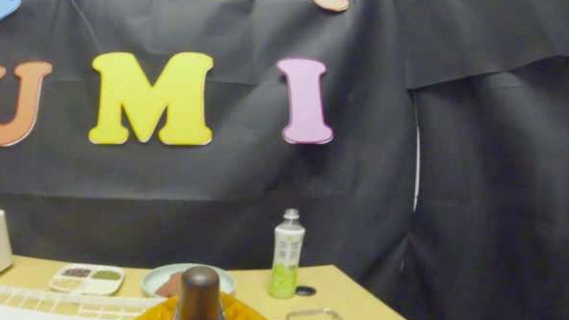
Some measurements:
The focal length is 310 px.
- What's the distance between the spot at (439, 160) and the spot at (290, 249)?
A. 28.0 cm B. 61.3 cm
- B
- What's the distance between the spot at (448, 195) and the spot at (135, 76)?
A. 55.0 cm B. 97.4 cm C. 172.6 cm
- B
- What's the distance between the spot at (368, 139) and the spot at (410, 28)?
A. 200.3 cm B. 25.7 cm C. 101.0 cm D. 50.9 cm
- D
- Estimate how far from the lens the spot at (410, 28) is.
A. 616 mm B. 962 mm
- B
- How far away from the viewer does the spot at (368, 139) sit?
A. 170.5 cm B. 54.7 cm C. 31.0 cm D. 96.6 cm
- D
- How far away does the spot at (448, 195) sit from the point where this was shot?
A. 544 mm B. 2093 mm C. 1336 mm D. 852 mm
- D
